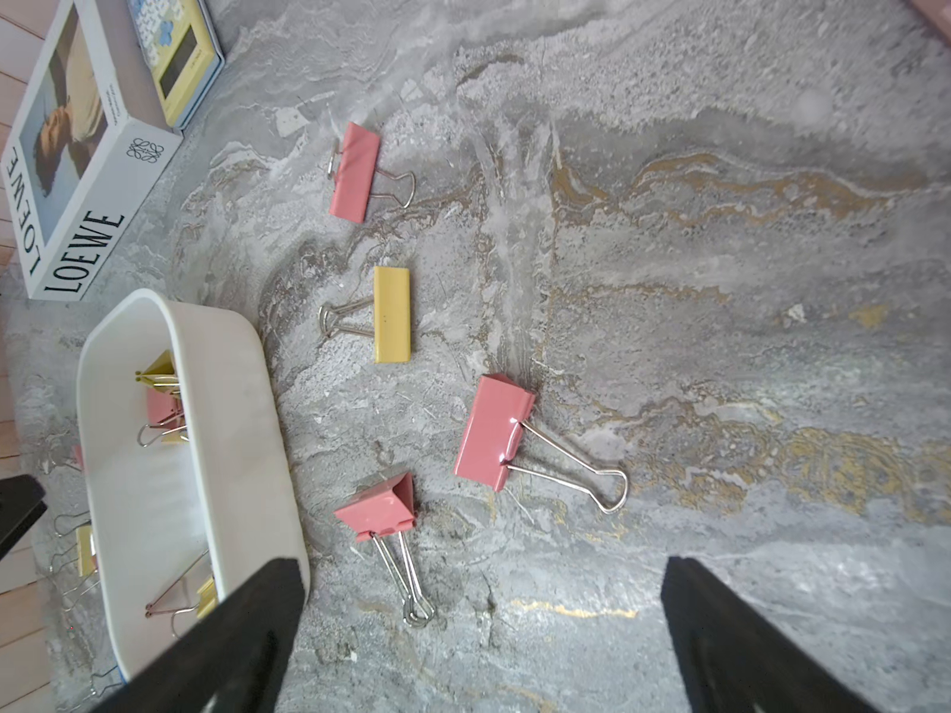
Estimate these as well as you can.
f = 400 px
Operator: How far left/right must the TCP travel to sit in line with the tray at (233,469)? Roughly is fine.
Robot: left 0.16 m
Operator: How far should the end effector advance along its axis to be level with the tray at (233,469)? Roughly is fine.
Robot: 0.13 m
